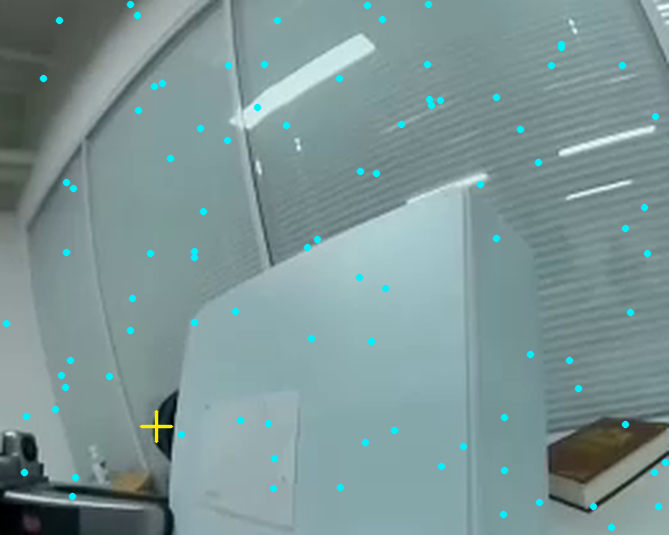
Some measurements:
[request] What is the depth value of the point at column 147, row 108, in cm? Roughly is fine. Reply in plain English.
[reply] About 167 centimetres.
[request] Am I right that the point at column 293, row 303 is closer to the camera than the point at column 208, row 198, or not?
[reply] yes
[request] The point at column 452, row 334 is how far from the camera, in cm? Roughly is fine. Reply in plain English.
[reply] It's 11 centimetres away.
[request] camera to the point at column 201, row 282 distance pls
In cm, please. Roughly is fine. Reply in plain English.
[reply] 139 centimetres, roughly.
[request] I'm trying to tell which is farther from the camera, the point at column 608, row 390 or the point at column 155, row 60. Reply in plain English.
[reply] Looks like the point at column 155, row 60.
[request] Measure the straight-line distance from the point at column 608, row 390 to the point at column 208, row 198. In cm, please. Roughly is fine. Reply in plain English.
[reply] Estimated: 132 centimetres.
